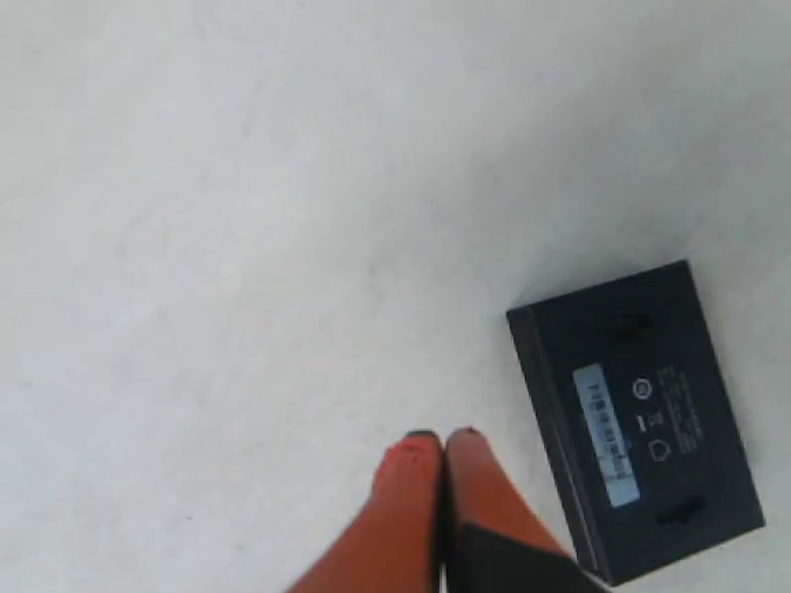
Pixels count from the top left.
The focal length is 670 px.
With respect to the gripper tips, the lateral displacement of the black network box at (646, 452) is 2.3 inches right.
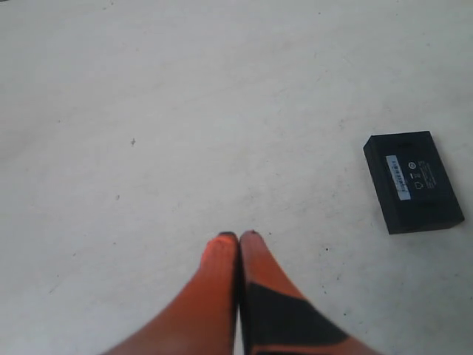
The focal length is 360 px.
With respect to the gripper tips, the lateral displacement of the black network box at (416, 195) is 5.6 inches right.
